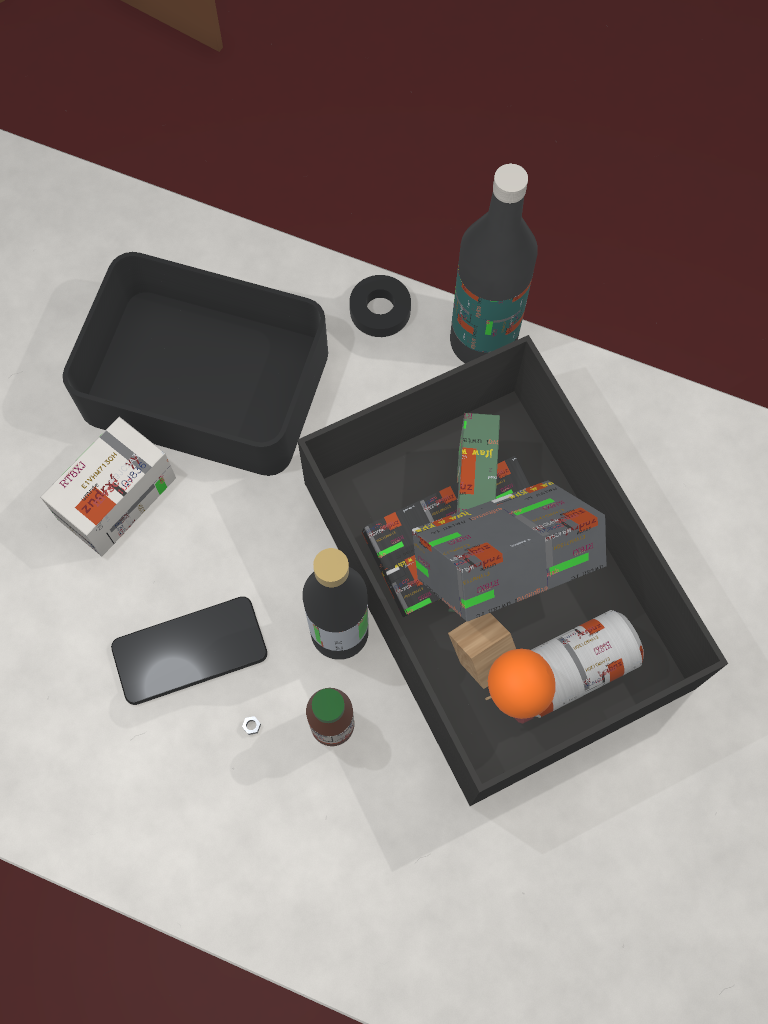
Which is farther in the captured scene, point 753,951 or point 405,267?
point 405,267

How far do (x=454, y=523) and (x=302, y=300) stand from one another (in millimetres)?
312

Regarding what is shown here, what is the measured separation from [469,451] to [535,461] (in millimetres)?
125

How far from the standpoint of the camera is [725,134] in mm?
2418

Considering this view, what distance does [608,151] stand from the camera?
7.886ft

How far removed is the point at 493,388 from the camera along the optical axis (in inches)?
50.17

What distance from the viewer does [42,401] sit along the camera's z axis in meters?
1.309

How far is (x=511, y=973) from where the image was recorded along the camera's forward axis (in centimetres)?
111.0

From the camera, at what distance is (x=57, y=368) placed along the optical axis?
132.2cm

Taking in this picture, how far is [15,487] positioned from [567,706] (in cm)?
62.8

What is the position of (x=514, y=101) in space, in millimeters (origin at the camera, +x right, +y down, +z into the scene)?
(270, -849, 2445)

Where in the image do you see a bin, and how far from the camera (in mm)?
(199, 362), 1322 mm

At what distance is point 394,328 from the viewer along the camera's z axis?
1326 millimetres

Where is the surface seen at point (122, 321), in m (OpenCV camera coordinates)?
(-0.296, -0.216, 1.339)

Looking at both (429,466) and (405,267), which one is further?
(405,267)

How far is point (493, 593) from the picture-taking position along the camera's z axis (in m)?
1.083

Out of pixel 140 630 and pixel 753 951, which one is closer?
pixel 753 951

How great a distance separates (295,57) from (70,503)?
1.604m
